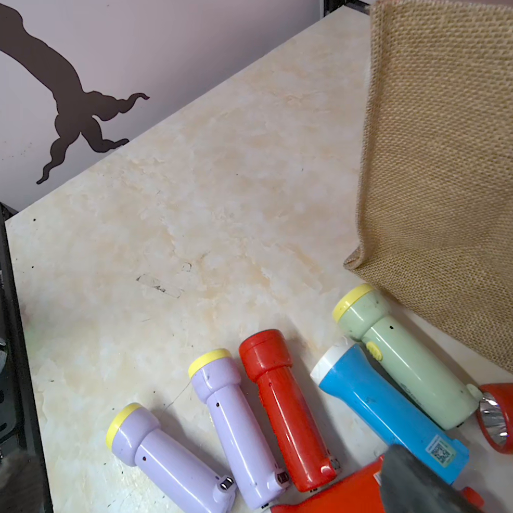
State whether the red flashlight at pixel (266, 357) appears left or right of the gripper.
right

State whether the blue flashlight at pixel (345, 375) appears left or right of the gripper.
right

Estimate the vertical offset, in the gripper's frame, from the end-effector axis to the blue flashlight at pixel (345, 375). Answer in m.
0.110 meters down

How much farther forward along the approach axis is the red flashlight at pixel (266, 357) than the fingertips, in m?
~0.184 meters

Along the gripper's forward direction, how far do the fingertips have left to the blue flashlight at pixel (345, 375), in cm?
~15.8 centimeters

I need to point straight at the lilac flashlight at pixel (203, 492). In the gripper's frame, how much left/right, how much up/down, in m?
0.007 meters left and 0.185 meters down

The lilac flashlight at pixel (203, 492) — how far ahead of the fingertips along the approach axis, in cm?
~11.4 centimeters

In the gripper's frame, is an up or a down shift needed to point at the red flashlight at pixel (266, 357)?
down

